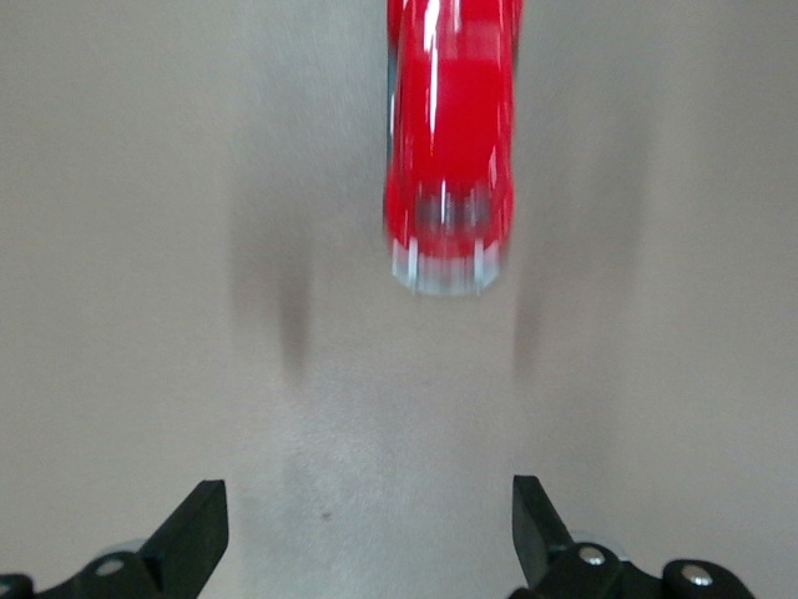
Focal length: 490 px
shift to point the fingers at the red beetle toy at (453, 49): 1.0 inches to the right and 5.4 inches up.
